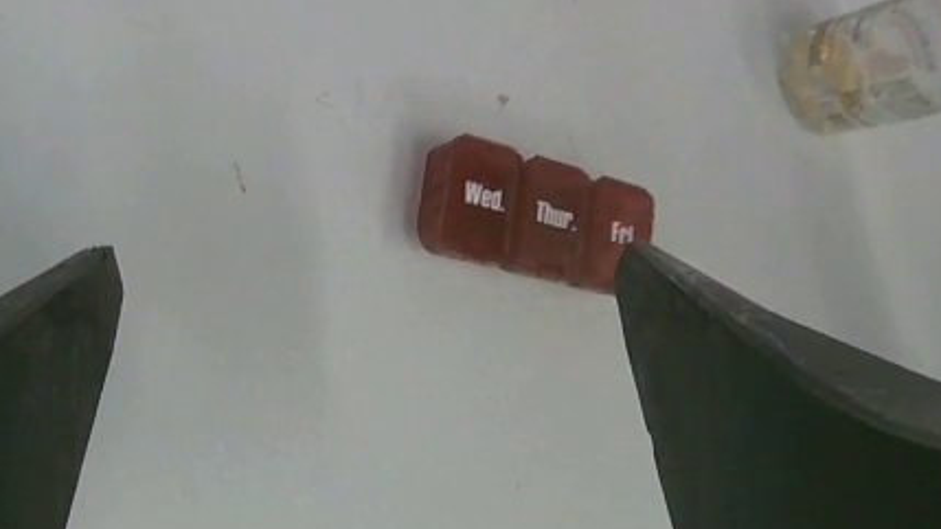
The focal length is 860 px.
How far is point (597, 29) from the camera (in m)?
0.343
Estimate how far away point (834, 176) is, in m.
0.389
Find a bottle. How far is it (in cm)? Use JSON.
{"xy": [931, 49], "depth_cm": 32.9}
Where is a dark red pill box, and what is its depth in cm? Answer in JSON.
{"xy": [531, 218], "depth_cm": 28.4}
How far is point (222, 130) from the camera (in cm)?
26.8
